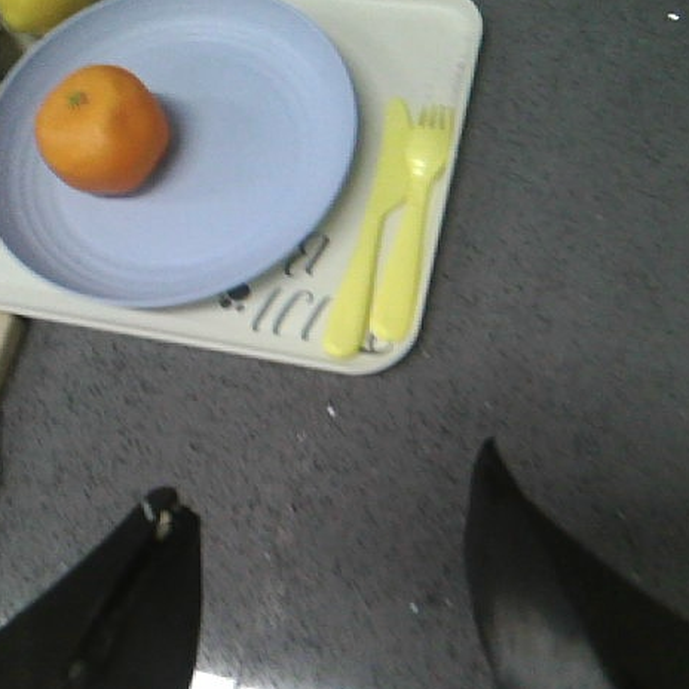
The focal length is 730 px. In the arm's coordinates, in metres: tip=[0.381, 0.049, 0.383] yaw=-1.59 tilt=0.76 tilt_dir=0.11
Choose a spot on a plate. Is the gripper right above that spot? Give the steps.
Plate: pixel (253, 85)
Spot straight below the gripper: (396, 607)
Error right in the image ≈ -0.073 m
Error up in the image ≈ 0.316 m
Image right, in the arm's axes = (cos(yaw), sin(yaw)) = (cos(-1.59), sin(-1.59)) = (-0.019, -1.000)
Image up, in the arm's axes = (-sin(yaw), cos(yaw)) = (1.000, -0.019)
Move = error right × image right + error up × image up = -0.073 × (-0.019, -1.000) + 0.316 × (1.000, -0.019) = (0.317, 0.067) m
Target = tip + move = (0.381, 0.049) + (0.317, 0.067) = (0.698, 0.116) m
Length of the move = √(0.317² + 0.067²) = 0.324 m
Lined up (within 0.02 m)? 0.324 ≥ 0.02, so no
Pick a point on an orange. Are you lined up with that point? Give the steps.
Orange: pixel (101, 126)
Spot straight below the gripper: (396, 607)
Error right in the image ≈ -0.143 m
Error up in the image ≈ 0.245 m
Image right, in the arm's axes = (cos(yaw), sin(yaw)) = (cos(-1.59), sin(-1.59)) = (-0.019, -1.000)
Image up, in the arm's axes = (-sin(yaw), cos(yaw)) = (1.000, -0.019)
Move = error right × image right + error up × image up = -0.143 × (-0.019, -1.000) + 0.245 × (1.000, -0.019) = (0.248, 0.138) m
Target = tip + move = (0.381, 0.049) + (0.248, 0.138) = (0.629, 0.187) m
Length of the move = √(0.248² + 0.138²) = 0.284 m
Lined up (within 0.02 m)? 0.284 ≥ 0.02, so no
